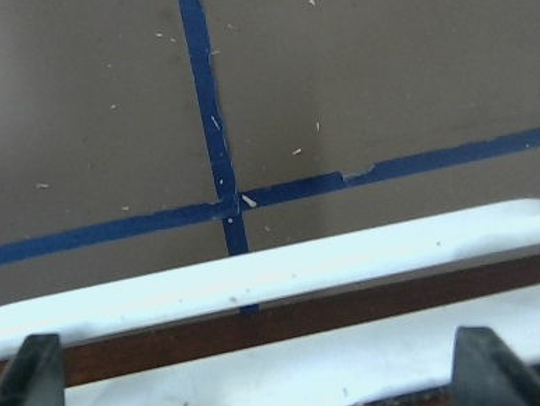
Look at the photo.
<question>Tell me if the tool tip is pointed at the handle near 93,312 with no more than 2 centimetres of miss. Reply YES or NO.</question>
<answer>NO</answer>
